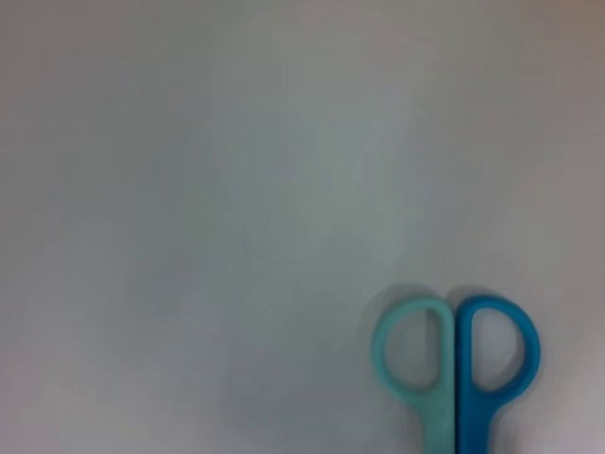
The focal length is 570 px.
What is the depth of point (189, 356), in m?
0.191
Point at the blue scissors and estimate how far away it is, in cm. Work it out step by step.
Location: (457, 411)
Edge pixels: (377, 374), (535, 374)
Size in the image = 535 - 377 = 158 px
Physical size ≈ 5.0 cm
Depth = focal length × physical size / size in the image = 570 × 5.0 / 158 = 18.0 cm
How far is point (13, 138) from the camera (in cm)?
19.6
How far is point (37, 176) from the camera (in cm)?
19.5
